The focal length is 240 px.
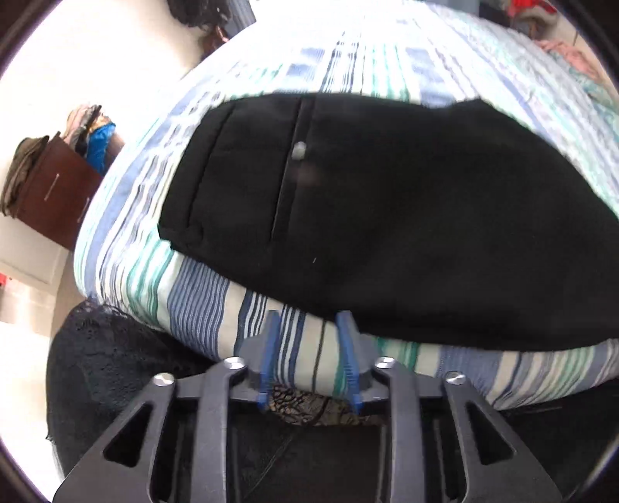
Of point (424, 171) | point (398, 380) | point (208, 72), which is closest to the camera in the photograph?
point (398, 380)

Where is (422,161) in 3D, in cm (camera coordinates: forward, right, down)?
(15.0, 8.5, -6.9)

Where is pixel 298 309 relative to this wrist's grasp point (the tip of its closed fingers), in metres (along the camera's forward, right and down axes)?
(0.015, -0.004, -0.002)

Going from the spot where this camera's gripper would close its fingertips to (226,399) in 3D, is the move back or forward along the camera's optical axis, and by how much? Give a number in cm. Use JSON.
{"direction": "back", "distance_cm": 7.2}

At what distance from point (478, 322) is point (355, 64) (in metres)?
0.378

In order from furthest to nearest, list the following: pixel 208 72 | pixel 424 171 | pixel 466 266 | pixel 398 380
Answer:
1. pixel 208 72
2. pixel 424 171
3. pixel 466 266
4. pixel 398 380

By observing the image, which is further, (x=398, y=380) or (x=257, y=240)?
(x=257, y=240)

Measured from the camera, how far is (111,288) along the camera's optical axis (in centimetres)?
18.9

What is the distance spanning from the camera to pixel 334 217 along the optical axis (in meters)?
0.152

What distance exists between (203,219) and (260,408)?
0.144m

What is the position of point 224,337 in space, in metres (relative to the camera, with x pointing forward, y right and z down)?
(0.151, -0.056, 0.056)

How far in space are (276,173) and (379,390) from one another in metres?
0.151

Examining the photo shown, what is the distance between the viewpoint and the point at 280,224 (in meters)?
0.158

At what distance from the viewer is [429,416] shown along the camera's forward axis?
0.060 m

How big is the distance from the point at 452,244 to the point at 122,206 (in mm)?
349

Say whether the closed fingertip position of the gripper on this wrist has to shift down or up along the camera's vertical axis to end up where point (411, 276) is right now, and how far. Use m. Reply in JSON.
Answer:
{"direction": "up", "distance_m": 0.023}

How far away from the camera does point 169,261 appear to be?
0.185 metres

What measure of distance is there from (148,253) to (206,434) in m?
0.205

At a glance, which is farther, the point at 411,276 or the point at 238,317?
the point at 238,317

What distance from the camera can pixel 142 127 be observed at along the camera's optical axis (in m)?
0.321

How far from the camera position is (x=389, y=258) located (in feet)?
0.459

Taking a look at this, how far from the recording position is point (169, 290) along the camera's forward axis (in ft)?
0.566

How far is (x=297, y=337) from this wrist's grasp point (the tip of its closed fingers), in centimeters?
1.9

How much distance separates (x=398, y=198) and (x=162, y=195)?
23.2cm

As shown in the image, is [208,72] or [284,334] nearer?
[284,334]

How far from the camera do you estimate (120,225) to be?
22.3 cm

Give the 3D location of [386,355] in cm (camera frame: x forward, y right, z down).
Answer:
(12.6, 4.7, 5.8)
